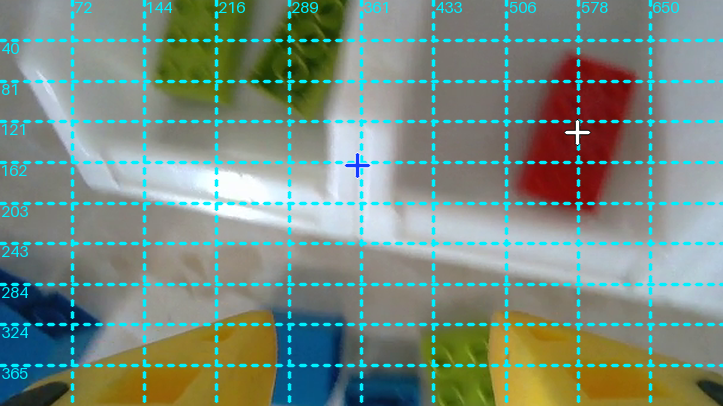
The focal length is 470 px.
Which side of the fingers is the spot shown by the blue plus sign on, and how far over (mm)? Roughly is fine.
Left: 8 mm.
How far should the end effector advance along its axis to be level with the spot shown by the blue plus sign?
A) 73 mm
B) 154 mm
A)
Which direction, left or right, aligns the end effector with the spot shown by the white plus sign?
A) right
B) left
A)
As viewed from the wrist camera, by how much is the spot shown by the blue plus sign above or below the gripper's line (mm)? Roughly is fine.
Up: 1 mm.
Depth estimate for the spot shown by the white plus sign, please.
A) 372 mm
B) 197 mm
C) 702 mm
B)
